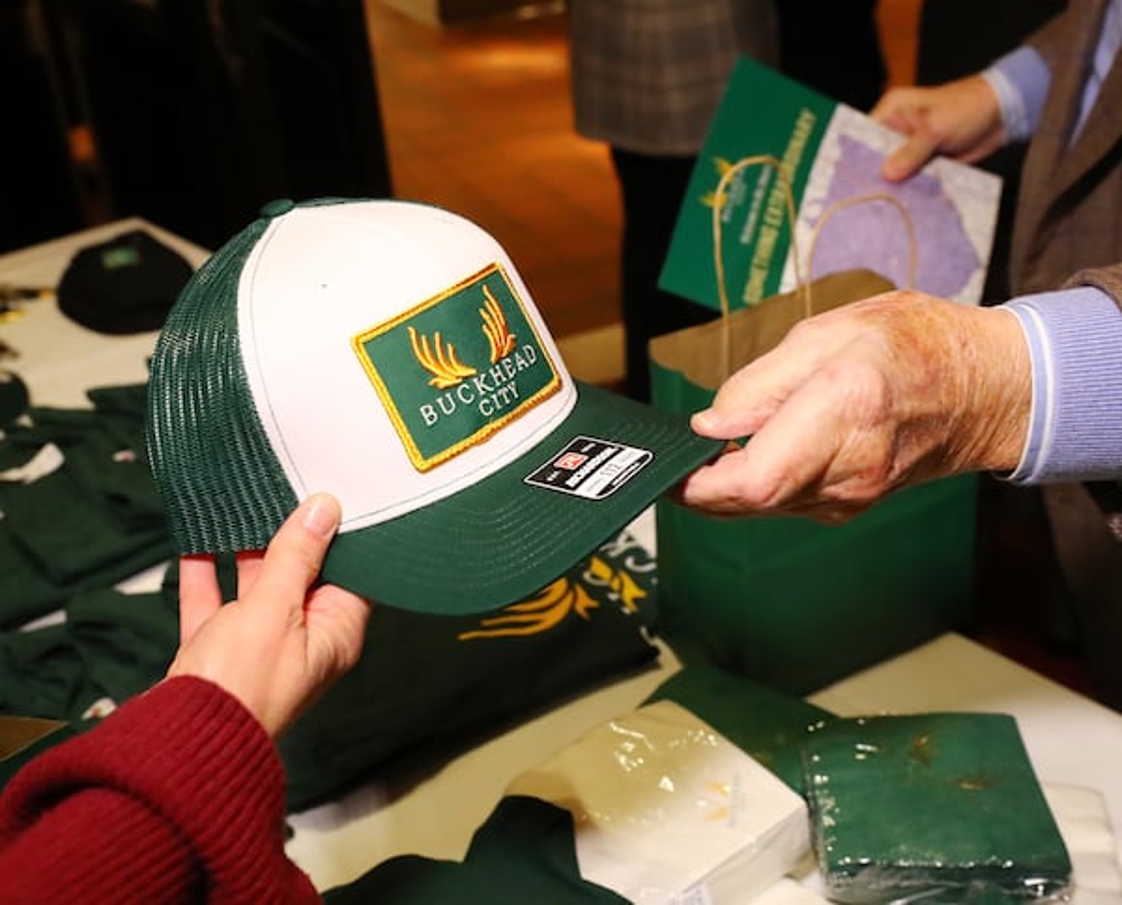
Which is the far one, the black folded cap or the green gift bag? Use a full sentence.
Comparing how far the black folded cap and the green gift bag are from the camera, the farther is the black folded cap.
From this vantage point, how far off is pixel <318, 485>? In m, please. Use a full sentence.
The range from the camera to pixel <318, 485> is 1.30 m.
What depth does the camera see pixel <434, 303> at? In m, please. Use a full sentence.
Relative to the camera, pixel <434, 303> sits at a depth of 1.33 m.
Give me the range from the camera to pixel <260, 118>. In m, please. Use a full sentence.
The camera is separated from pixel <260, 118> by 3.03 m.
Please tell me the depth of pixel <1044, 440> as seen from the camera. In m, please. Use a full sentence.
The range from the camera to pixel <1044, 440> is 1.35 m.
